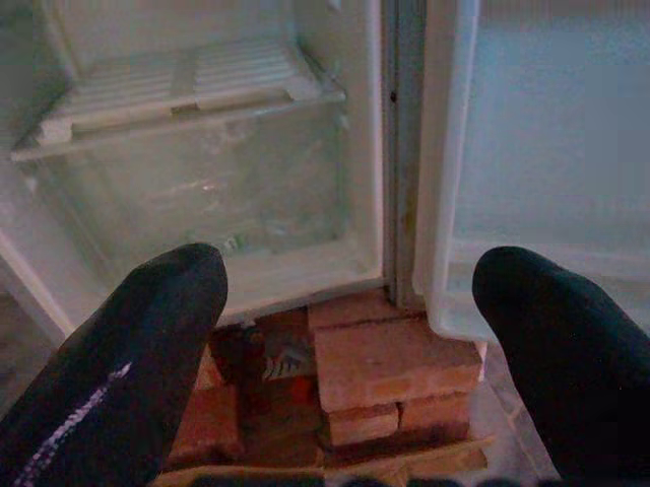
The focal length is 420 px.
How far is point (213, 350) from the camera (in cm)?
62.2
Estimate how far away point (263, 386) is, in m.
0.70
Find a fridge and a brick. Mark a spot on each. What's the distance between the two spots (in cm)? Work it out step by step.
Fridge: at (352, 146), depth ≈ 50.6 cm
Brick: at (371, 364), depth ≈ 51.8 cm
Offset in the image plane ≈ 27.0 cm
Depth offset = 51.8 - 50.6 = 1.2 cm
Distance = sqrt(offset in the image plane^2 + depth offset^2) = sqrt(27.0^2 + 1.2^2) = 27.0 cm
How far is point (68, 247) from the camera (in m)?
0.51
